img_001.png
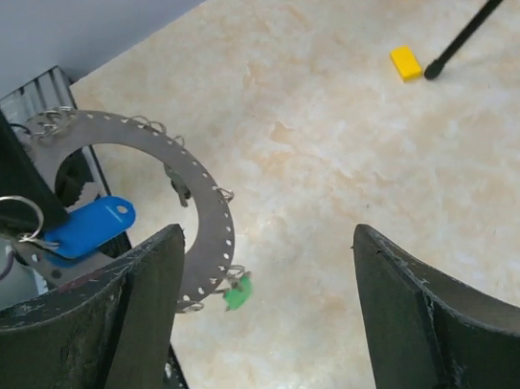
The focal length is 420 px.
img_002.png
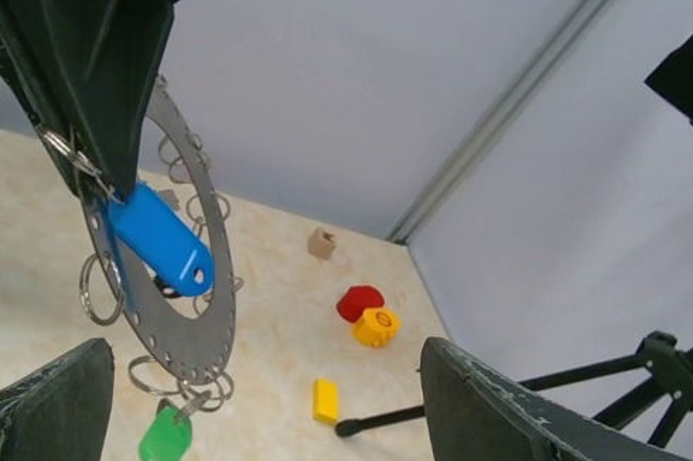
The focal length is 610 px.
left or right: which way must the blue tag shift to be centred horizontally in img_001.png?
right
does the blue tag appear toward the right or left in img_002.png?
left
